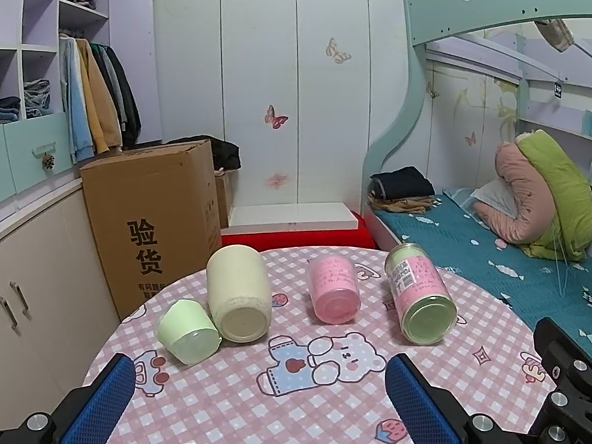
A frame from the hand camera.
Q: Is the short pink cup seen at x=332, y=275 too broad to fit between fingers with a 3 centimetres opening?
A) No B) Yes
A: B) Yes
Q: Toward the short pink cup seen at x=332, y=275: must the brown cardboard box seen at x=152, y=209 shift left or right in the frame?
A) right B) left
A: A) right
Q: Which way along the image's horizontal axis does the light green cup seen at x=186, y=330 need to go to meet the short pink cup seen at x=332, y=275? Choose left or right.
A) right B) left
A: A) right
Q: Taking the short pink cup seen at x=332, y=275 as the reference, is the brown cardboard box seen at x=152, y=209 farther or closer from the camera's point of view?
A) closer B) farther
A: B) farther
